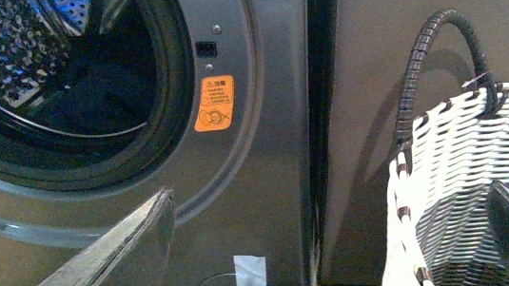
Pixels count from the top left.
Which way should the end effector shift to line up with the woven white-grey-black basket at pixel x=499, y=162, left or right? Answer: right
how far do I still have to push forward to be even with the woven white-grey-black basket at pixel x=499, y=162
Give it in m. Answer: 0.222 meters
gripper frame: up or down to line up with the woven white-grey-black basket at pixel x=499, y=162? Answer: down
